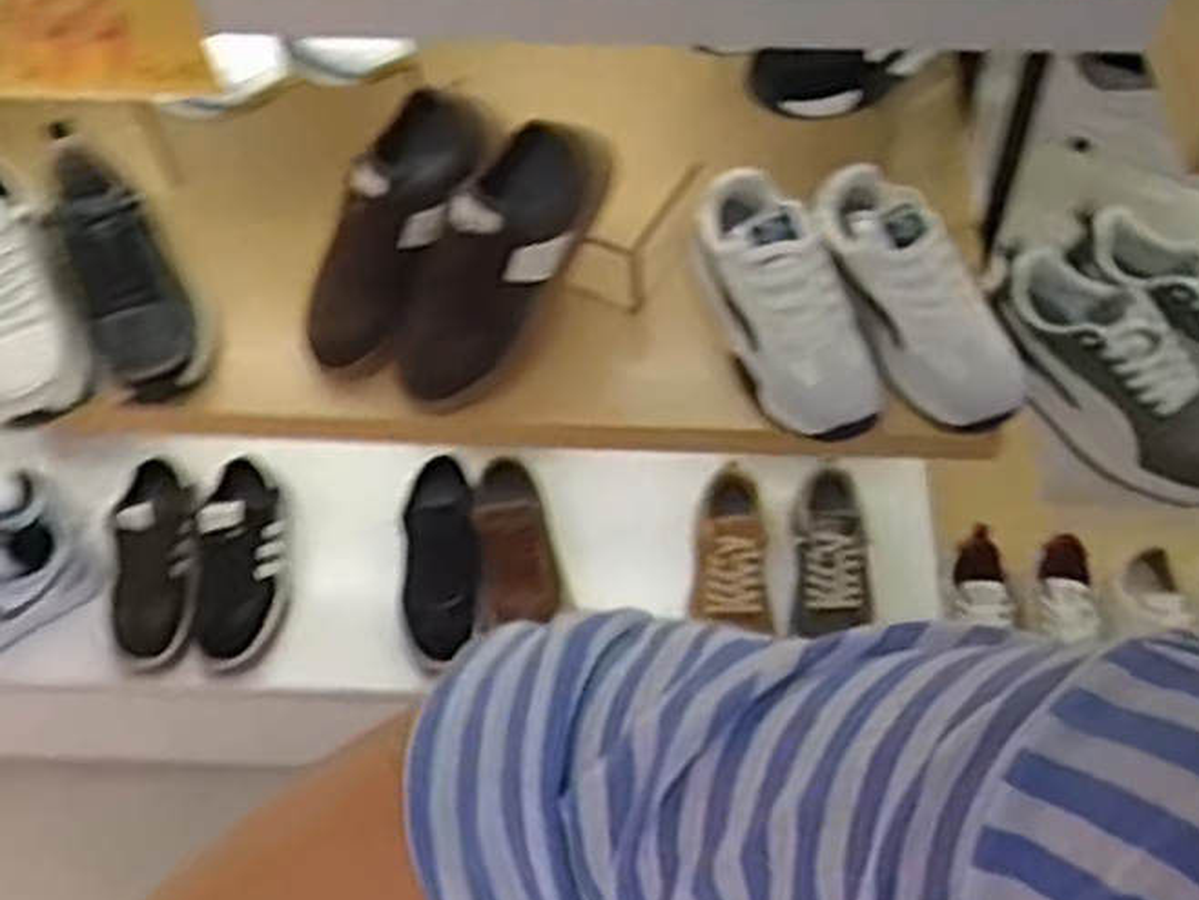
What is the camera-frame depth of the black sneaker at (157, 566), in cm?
139.2
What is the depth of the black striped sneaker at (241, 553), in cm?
139.2
